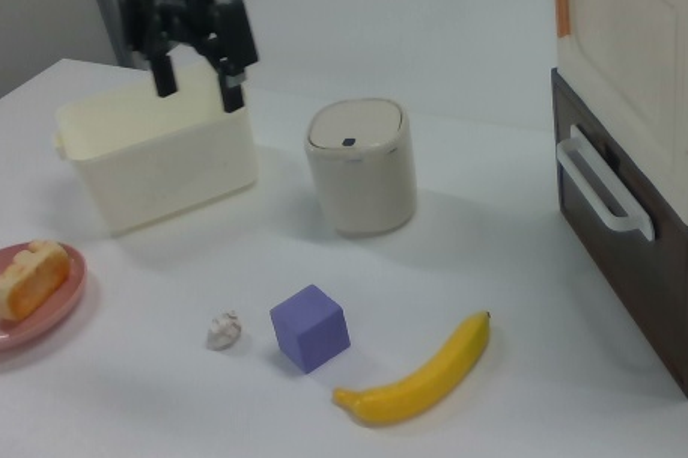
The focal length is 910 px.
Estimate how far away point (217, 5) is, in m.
0.784
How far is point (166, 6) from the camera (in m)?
0.819
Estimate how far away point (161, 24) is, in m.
0.827
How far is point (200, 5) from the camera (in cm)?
79.6
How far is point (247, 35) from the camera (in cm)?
80.3
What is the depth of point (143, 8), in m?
0.841
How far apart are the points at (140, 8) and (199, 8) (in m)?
0.089
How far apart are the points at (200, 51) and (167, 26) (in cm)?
4.8
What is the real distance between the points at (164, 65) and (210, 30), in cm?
8.4
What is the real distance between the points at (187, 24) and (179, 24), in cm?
0.7
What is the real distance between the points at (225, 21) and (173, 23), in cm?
5.9
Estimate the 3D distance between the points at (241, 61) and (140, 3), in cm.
12.9
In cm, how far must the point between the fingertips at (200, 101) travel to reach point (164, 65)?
5.3
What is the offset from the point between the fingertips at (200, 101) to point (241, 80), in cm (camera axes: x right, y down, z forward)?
4.6, -1.6, -4.0
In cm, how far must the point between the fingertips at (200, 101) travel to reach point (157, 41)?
6.8
